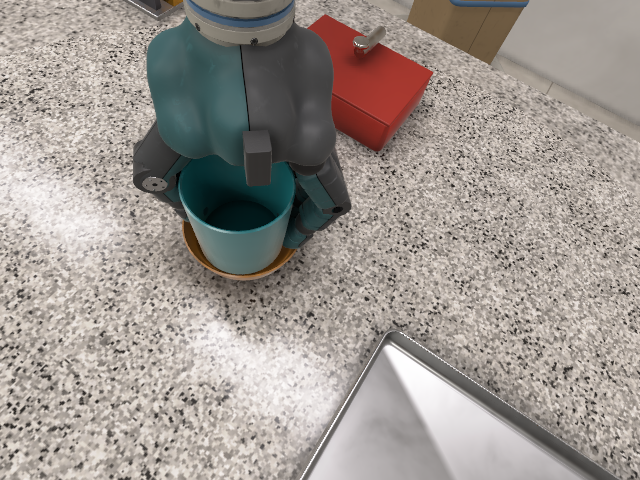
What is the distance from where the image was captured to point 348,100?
486 millimetres

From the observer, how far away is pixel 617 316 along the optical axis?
0.454 m

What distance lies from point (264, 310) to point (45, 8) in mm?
558

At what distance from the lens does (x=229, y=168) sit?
1.157 feet

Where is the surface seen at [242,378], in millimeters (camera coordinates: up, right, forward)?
(-129, -72, 368)

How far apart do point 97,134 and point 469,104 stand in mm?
516

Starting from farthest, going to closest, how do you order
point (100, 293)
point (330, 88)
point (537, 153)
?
point (537, 153)
point (100, 293)
point (330, 88)

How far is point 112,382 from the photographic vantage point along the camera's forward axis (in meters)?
0.351

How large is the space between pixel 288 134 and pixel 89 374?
0.288 m

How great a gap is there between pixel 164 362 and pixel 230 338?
62mm

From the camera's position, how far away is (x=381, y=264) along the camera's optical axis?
0.445 metres

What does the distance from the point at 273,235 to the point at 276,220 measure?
0.075 feet

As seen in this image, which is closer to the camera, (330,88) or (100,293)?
(330,88)

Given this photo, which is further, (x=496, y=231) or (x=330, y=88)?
(x=496, y=231)

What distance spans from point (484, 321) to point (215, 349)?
0.933ft

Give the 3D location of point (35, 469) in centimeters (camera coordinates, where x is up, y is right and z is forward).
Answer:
(-18.3, -22.7, 31.4)

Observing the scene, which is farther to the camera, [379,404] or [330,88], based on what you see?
[379,404]

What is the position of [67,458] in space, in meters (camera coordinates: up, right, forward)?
(-0.178, -0.206, 0.321)

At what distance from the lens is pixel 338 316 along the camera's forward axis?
1.342 ft

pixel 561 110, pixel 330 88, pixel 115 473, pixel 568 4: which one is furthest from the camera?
pixel 568 4

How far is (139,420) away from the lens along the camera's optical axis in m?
0.340

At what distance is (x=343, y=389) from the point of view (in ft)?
1.231

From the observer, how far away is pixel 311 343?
1.286ft
